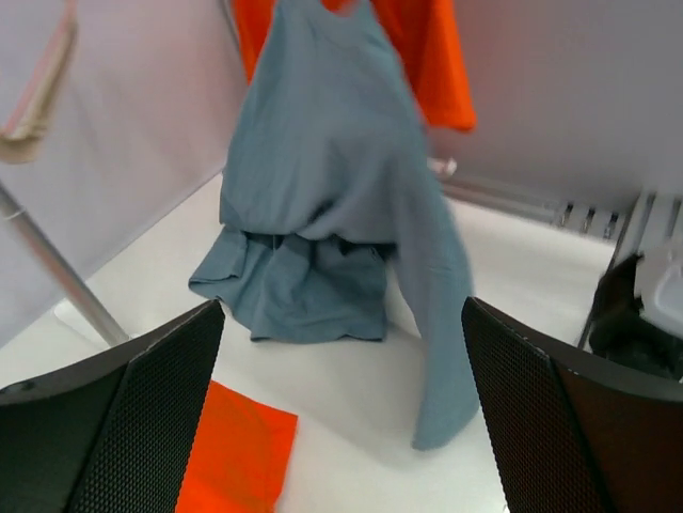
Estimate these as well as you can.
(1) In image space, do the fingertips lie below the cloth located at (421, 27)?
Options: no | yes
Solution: yes
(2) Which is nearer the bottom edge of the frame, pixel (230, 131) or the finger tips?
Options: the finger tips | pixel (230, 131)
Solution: the finger tips
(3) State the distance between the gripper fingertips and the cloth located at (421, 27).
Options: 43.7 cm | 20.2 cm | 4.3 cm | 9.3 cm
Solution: 43.7 cm
